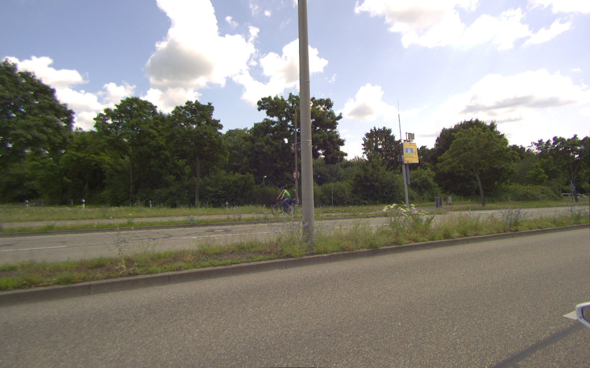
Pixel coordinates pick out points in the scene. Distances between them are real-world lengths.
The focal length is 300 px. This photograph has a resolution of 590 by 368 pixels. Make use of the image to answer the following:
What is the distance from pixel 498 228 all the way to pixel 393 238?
182 inches

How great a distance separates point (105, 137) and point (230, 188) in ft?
54.0

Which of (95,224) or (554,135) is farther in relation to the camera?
(554,135)

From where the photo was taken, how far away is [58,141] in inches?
1350

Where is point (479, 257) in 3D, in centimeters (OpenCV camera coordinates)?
(394, 148, 654)

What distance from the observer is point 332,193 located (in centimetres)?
3521

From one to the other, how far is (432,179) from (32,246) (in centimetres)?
5106

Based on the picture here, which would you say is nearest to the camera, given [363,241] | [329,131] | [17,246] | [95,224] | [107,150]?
[363,241]

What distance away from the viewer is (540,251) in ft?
23.5

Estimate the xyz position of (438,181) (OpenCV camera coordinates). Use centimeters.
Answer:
(2201, -66, 4708)

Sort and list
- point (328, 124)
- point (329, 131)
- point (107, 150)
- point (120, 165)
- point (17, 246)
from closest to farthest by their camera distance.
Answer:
1. point (17, 246)
2. point (328, 124)
3. point (329, 131)
4. point (107, 150)
5. point (120, 165)

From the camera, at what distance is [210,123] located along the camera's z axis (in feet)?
113

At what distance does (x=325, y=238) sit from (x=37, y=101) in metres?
40.3

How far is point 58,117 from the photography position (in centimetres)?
3278

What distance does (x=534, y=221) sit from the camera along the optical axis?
35.8 ft

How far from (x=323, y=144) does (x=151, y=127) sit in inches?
875

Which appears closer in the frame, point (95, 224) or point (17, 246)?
point (17, 246)

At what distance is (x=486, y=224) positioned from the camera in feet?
32.5

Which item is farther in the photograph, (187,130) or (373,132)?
(373,132)

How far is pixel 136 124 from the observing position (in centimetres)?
3674

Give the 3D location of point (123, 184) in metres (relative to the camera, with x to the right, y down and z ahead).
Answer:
(-24.09, -0.18, 41.97)

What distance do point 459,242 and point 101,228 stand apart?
12580 mm

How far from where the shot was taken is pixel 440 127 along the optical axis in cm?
4916
